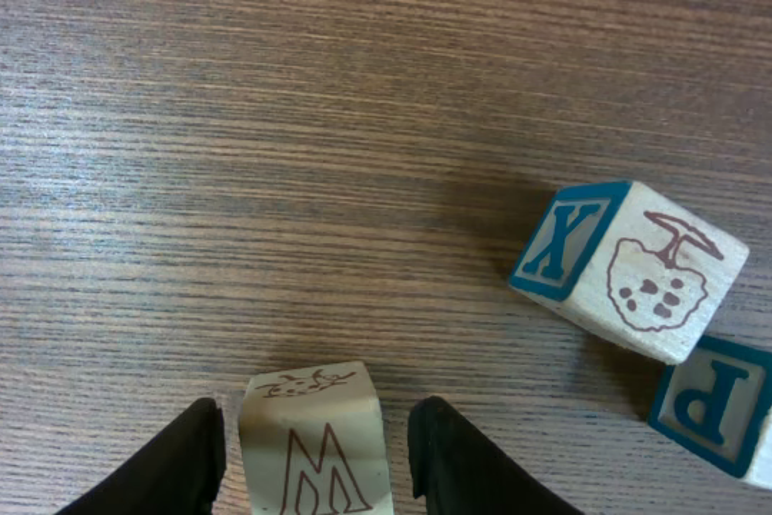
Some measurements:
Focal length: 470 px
Right now, the red drawing at (658,299) is 8 cm from the gripper tips.
The end effector points straight at the pale wooden cube at (629,265) after shifting 7 cm to the right and 3 cm up.
Compared with the fingertips, the blue-faced wooden cube at (715,412) sits off to the side by 10 cm to the right.
